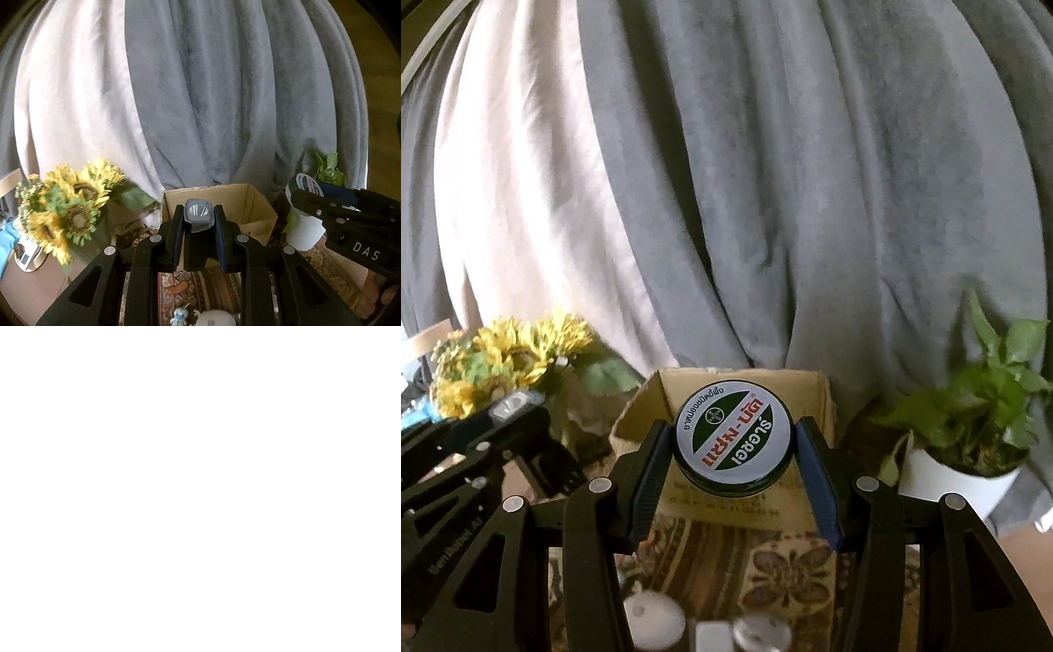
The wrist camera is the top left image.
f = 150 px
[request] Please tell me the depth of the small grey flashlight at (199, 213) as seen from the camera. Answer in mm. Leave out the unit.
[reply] 101
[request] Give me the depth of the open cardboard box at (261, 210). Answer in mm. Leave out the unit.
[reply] 342
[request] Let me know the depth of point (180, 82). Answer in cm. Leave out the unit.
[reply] 25.9
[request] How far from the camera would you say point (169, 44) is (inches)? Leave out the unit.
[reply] 8.7
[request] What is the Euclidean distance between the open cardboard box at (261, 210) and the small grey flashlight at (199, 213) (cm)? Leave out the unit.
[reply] 29.1
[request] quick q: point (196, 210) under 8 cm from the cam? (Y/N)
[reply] N.
